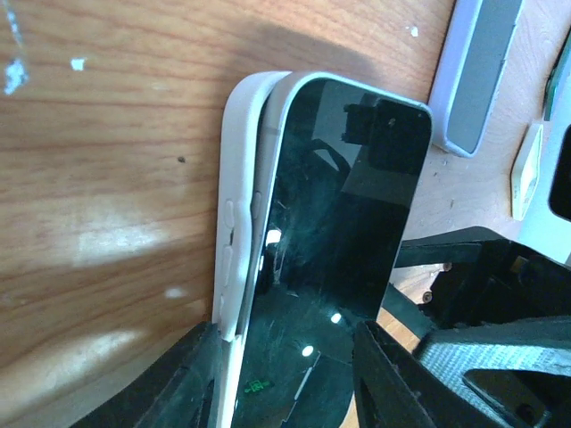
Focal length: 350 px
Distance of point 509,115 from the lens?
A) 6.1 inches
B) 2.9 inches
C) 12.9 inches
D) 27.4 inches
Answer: C
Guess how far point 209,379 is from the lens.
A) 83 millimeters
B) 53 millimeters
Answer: A
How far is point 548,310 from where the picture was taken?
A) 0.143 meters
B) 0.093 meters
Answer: A
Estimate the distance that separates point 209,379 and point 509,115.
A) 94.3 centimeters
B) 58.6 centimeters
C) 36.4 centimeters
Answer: C
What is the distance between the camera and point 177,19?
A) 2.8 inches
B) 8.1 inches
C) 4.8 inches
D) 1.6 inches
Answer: A
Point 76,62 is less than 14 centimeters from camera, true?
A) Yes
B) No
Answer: A
